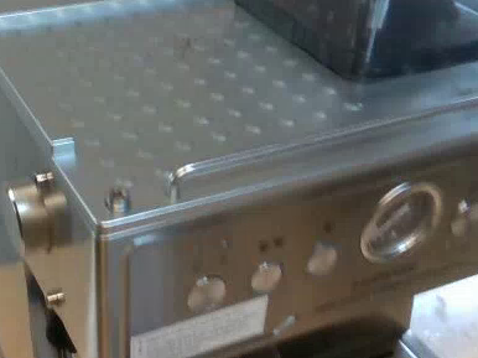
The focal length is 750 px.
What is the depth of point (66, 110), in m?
0.348
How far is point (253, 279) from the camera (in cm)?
33.3
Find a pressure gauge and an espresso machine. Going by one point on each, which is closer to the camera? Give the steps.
Pressure gauge: pixel (406, 217), depth ≈ 35.7 cm
Espresso machine: pixel (223, 183), depth ≈ 30.0 cm
Compare the depths: 30.0 < 35.7
Closer to the camera: espresso machine
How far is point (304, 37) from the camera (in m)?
0.405
